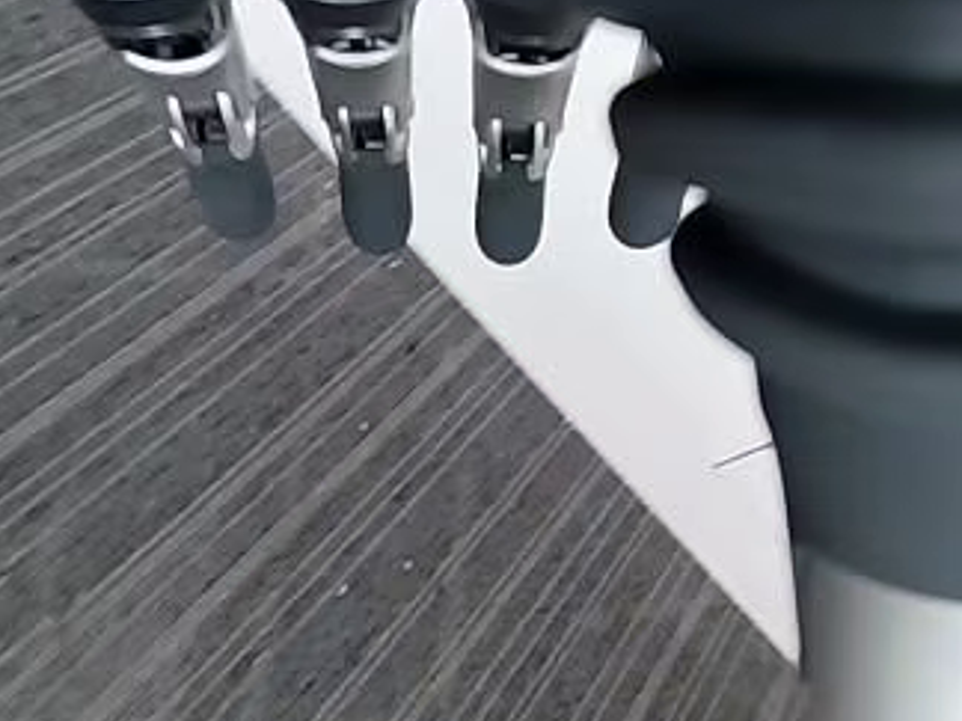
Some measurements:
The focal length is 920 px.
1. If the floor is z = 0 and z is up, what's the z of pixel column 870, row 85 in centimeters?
Relative to the floor, the height of pixel column 870, row 85 is 62.2 centimetres.
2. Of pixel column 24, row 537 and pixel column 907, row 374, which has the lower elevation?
Of pixel column 24, row 537 and pixel column 907, row 374, pixel column 24, row 537 is lower.
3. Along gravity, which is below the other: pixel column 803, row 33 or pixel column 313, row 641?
Of pixel column 803, row 33 and pixel column 313, row 641, pixel column 313, row 641 is lower.
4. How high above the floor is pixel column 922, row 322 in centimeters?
Pixel column 922, row 322 is 61.7 centimetres above the floor.
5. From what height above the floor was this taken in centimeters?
The lens's height over the floor is 64.7 centimetres.
